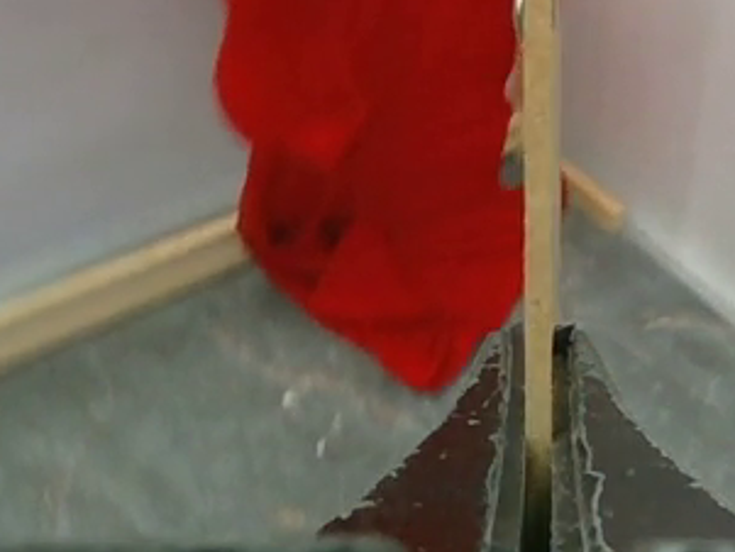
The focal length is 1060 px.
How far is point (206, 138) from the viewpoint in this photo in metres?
0.91

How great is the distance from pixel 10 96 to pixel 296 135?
0.29m

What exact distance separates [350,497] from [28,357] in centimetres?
25.2

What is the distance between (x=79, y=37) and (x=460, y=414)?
0.74 meters

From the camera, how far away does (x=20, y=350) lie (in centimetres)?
78.0

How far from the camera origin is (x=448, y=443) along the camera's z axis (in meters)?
0.10

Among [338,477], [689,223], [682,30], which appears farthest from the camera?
[689,223]

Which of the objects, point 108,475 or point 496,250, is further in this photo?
point 496,250

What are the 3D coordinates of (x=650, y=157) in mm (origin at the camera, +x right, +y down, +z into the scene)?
(235, -98, 848)

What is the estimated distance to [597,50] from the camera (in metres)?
0.86

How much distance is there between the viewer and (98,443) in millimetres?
732

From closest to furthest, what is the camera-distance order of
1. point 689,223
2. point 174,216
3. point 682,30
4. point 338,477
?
point 338,477
point 682,30
point 689,223
point 174,216

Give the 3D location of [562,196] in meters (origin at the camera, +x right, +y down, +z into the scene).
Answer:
(0.170, -0.069, 0.896)

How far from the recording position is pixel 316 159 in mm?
609

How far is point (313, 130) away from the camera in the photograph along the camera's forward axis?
60.1 cm

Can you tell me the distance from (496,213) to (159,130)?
27.7cm

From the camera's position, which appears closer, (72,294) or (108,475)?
(108,475)

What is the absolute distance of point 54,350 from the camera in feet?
2.59

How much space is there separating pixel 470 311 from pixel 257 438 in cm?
18.1

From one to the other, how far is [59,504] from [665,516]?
66.6 centimetres

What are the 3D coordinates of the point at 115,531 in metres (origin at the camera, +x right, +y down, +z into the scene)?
(-0.148, 0.154, 0.684)

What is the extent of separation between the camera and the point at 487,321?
31.29 inches
